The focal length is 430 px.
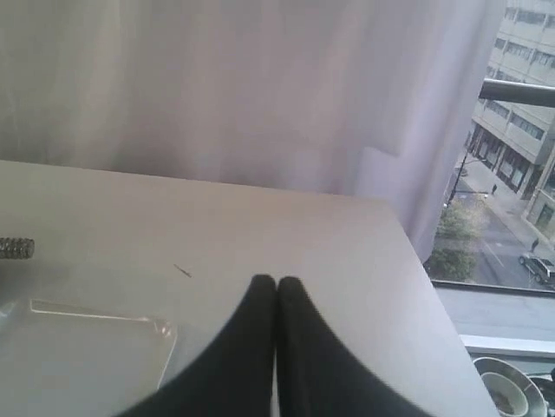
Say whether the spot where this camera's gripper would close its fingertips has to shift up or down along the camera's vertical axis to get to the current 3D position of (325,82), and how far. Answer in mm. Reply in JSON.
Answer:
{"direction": "up", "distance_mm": 220}

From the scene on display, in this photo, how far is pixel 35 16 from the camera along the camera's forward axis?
710 millimetres

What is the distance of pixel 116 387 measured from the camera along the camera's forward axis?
1.324ft

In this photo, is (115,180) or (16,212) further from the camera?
(115,180)

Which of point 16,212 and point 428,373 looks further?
point 16,212

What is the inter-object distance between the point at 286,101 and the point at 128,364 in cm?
50.2

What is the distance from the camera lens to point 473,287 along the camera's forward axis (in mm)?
1709

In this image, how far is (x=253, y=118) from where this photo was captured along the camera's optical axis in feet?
2.568

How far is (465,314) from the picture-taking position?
1.555 m

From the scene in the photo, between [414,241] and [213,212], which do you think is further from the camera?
[414,241]

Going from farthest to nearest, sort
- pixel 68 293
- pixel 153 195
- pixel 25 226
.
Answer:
pixel 153 195
pixel 25 226
pixel 68 293

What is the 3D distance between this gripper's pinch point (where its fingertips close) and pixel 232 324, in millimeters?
34

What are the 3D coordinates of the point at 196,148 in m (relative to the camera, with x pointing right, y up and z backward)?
(-0.151, 0.078, -0.810)

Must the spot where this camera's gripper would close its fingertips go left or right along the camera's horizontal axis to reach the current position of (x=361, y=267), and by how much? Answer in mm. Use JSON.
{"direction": "right", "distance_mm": 121}

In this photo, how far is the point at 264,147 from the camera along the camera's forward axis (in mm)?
807

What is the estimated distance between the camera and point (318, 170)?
0.827 metres

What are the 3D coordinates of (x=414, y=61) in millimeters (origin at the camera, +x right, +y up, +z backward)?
(233, 216, -727)

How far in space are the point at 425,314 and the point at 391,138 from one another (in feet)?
1.172

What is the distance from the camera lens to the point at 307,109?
30.43 inches

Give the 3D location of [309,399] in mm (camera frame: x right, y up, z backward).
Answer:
(5, -31, -63)

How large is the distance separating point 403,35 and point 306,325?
2.340 ft

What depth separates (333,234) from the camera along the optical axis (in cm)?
67.9

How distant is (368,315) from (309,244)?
0.506 feet

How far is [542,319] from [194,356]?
158.5cm

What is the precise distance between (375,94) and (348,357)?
0.726 m

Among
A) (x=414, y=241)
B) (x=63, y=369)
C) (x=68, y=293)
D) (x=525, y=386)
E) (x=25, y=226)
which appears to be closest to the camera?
(x=63, y=369)

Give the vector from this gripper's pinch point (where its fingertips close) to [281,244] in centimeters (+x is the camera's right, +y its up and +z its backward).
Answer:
(0.8, -5.1, -51.7)
